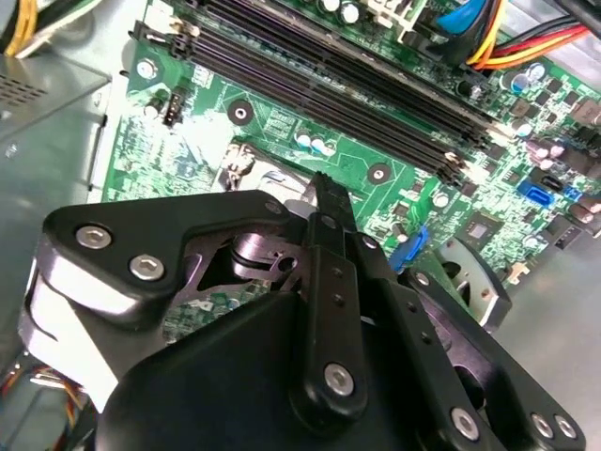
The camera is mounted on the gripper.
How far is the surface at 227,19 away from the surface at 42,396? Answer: 20.8cm
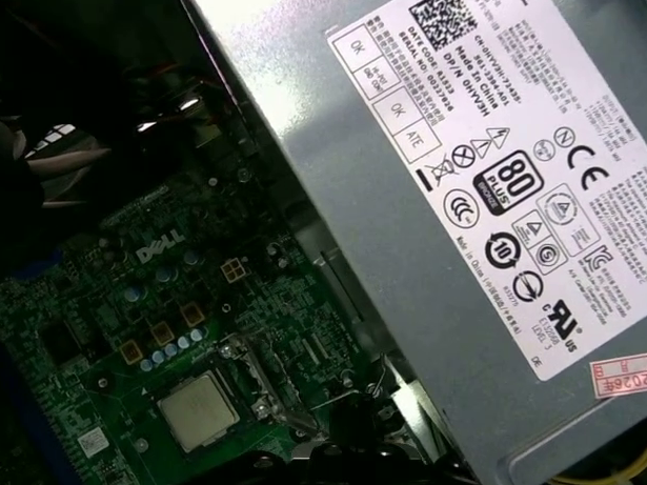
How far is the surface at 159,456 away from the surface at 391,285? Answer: 19.5cm
